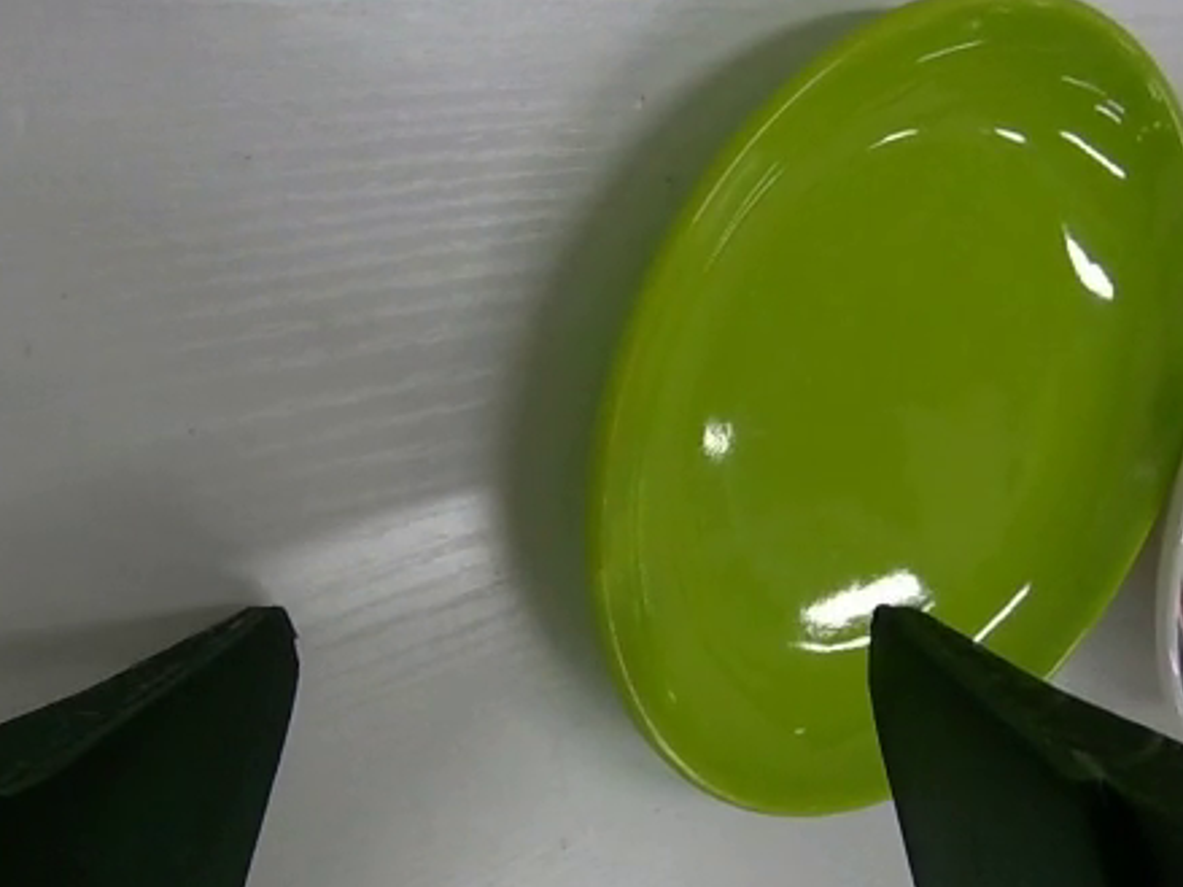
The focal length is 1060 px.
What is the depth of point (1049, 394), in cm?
22.1
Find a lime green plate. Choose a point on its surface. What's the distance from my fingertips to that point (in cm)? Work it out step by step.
Where the fingertips would meet: at (572, 628), depth ≈ 14.9 cm
Lime green plate: at (914, 351), depth ≈ 19.4 cm
Forward = object depth - fingertip depth = 19.4 - 14.9 = 4.5 cm
Right of the fingertips ≈ 6.1 cm
Down from the fingertips ≈ -4.6 cm
Straight-line distance = sqrt(forward^2 + right^2 + down^2) = sqrt(4.5^2 + 6.1^2 + (-4.6)^2) = 8.9 cm
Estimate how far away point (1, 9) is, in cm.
11.0
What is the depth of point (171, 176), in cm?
12.4
